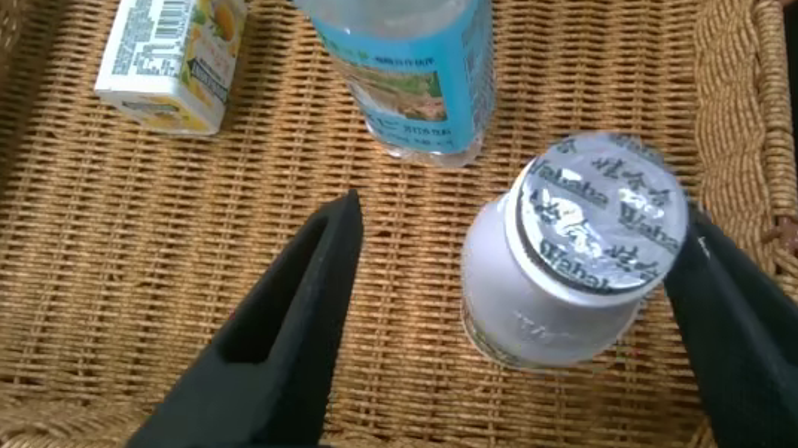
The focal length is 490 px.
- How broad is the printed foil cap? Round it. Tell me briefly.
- Something like 3 cm.
